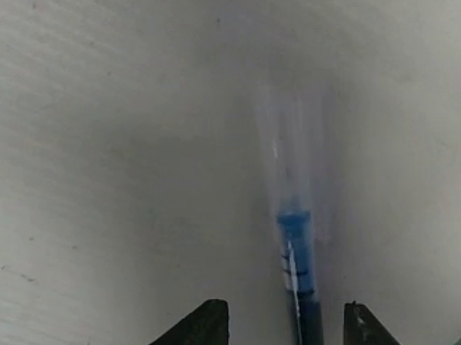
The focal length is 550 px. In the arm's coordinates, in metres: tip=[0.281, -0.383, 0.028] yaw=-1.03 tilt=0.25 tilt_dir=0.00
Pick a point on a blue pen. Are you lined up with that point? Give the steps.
Blue pen: pixel (287, 114)
Where the gripper would land: (280, 290)
Error right in the picture ≈ 0.004 m
Error up in the picture ≈ 0.051 m
Picture right, in the arm's axes = (cos(yaw), sin(yaw)) = (cos(-1.03), sin(-1.03)) = (0.515, -0.857)
Picture up, in the arm's axes = (-sin(yaw), cos(yaw)) = (0.857, 0.515)
Move = error right * picture right + error up * picture up = 0.004 * (0.515, -0.857) + 0.051 * (0.857, 0.515) = (0.046, 0.023) m
Target = tip + move = (0.281, -0.383) + (0.046, 0.023) = (0.327, -0.360) m
Length of the move = sqrt(0.046^2 + 0.023^2) = 0.051 m
Lined up (within 0.02 m)? 0.051 >= 0.02, so no
